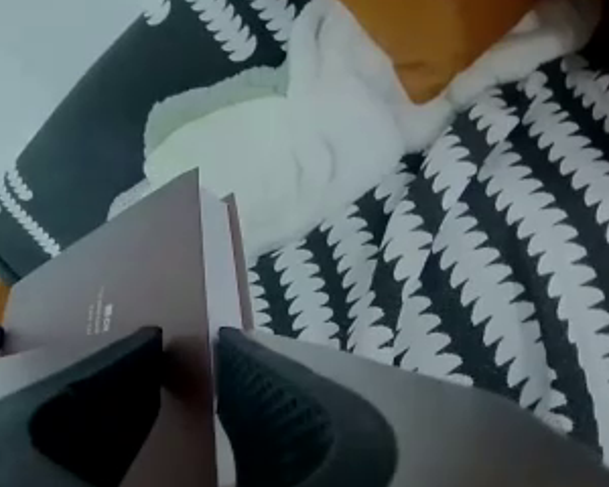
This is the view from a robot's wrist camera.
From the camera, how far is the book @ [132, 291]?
Looks like 12.0 cm.
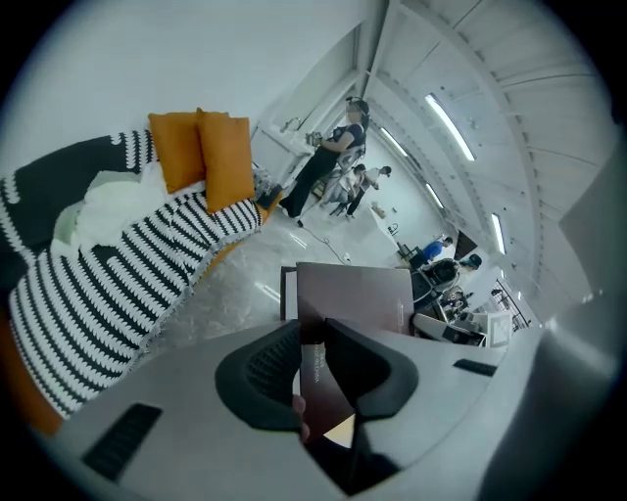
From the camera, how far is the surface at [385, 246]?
Looks like 324.0 cm.
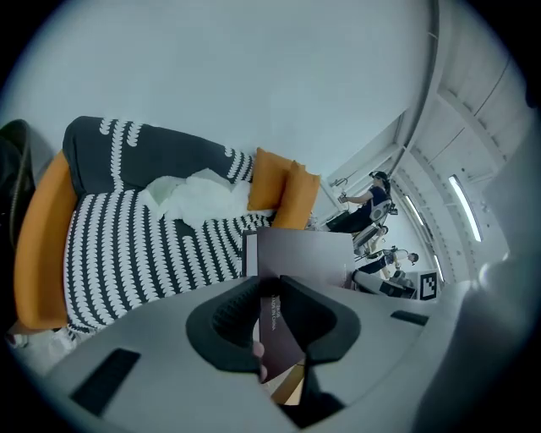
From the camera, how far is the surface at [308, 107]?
Looks like 66.0 cm.
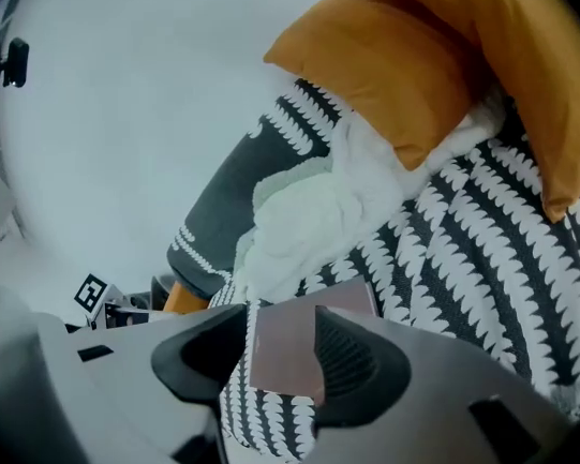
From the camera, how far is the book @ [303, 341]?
Looks like 25.3 cm.
